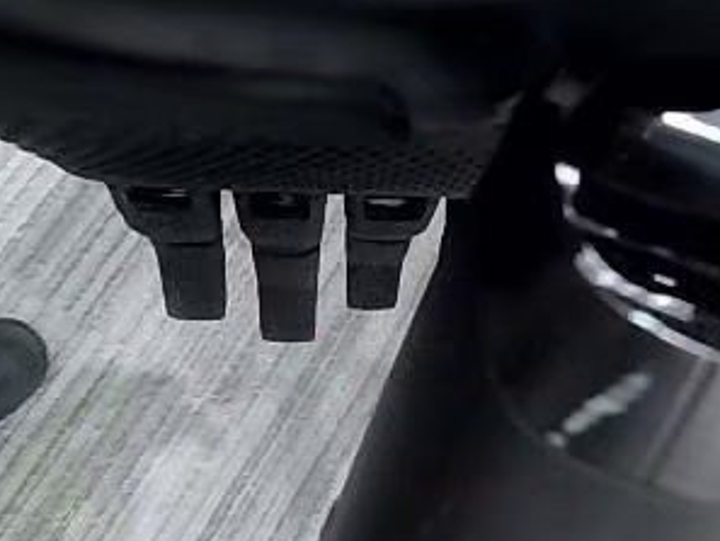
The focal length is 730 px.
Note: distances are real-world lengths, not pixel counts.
Distance from pixel x=294, y=139 to pixel x=553, y=423?

About 1.5 in.

Camera distance of pixel x=105, y=234?

About 25.0 in.

What's the depth of pixel x=15, y=374 in this frame?

About 21.7 in.

Report the depth value at pixel x=553, y=423.

About 2.4 in.

Is the distance from the camera to pixel x=294, y=139 smaller than the distance from the camera to pixel x=185, y=357? True or false?

True.

